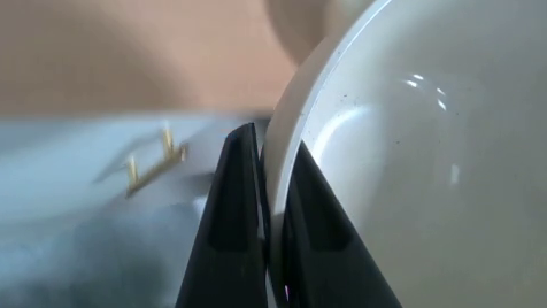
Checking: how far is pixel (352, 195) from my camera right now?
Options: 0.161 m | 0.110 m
0.161 m
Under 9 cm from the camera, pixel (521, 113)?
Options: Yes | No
No
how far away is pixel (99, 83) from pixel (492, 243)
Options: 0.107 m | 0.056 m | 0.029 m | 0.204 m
0.204 m
